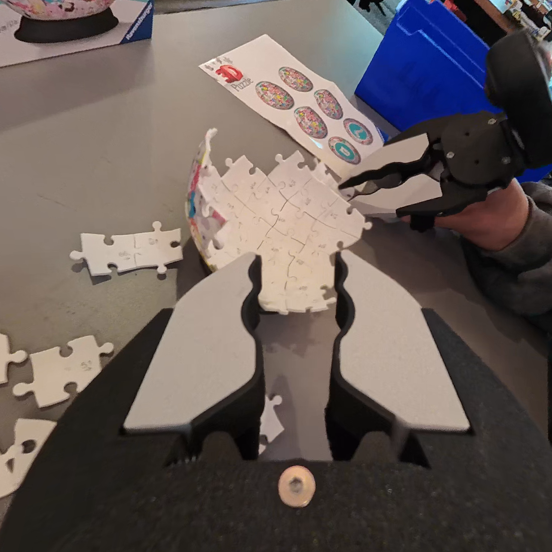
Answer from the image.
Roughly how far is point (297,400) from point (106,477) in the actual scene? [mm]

158 mm.

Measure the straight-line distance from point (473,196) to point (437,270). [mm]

105 mm.

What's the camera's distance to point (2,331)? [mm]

163 mm.

